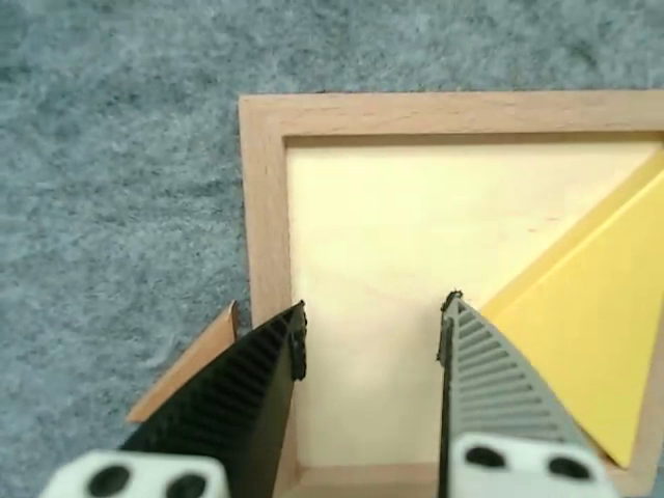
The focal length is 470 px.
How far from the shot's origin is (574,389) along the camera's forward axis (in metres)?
0.135

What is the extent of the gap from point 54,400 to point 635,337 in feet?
0.559

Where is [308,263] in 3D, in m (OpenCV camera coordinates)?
(-0.006, 0.004, 0.130)

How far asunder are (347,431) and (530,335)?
0.202 ft

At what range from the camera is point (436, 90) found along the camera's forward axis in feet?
0.401

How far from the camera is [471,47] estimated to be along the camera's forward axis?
11.9 centimetres

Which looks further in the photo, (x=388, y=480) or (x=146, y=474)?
(x=388, y=480)

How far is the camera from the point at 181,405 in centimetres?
9.0

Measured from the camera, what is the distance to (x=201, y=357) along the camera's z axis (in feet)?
0.428

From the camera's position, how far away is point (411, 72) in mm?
120

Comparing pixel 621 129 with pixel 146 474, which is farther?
pixel 621 129

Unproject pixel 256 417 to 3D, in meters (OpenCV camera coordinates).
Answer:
(-0.015, 0.033, 0.091)

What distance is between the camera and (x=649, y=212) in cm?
12.1

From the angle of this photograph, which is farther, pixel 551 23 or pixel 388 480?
pixel 388 480

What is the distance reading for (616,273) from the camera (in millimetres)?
125

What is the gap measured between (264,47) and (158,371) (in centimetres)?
9.7

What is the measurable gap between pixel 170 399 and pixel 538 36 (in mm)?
121

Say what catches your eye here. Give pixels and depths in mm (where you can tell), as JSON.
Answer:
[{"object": "tan triangle", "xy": [192, 363]}, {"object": "square wooden tray", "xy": [265, 206], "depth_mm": 120}, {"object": "carpet", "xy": [114, 156], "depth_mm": 124}, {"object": "yellow triangle", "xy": [580, 341], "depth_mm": 130}]
